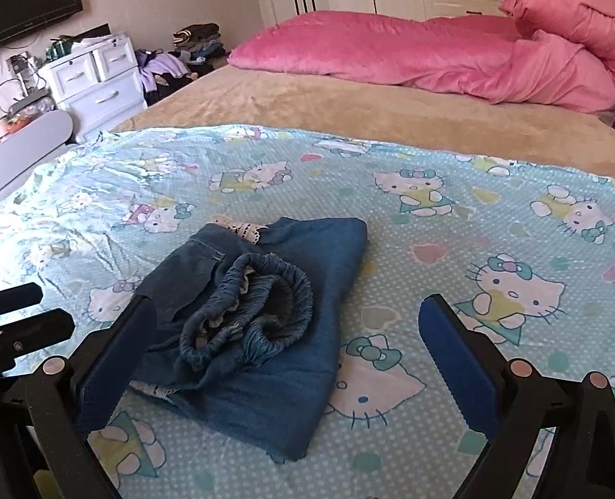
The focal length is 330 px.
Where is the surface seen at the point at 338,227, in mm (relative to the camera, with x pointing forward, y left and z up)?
(318, -30, 21)

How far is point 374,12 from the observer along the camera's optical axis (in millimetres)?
2011

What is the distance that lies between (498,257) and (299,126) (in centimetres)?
45.4

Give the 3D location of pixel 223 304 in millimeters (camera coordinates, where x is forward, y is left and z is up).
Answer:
(226, 59, -40)

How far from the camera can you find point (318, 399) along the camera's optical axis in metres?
0.205

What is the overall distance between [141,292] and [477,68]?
2.587 ft

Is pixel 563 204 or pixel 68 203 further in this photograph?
pixel 68 203

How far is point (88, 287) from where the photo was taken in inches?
13.38

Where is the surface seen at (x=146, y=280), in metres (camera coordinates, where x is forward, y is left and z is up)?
(0.269, 0.144, -0.031)

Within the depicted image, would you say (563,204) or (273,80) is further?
(273,80)

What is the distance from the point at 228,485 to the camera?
173mm

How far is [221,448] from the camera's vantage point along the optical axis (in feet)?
0.643

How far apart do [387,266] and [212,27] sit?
2508 millimetres

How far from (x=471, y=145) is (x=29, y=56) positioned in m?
2.056

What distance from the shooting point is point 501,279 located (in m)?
0.270

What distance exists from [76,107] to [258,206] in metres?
1.509

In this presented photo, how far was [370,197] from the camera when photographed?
394 mm

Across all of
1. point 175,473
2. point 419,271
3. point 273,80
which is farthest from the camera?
point 273,80

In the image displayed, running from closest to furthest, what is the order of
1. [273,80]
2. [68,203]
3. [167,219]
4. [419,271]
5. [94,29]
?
[419,271] < [167,219] < [68,203] < [273,80] < [94,29]

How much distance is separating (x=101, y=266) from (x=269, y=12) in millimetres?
3514

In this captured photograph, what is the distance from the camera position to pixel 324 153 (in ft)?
1.641

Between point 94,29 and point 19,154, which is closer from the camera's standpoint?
point 19,154

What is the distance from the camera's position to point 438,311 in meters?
0.098
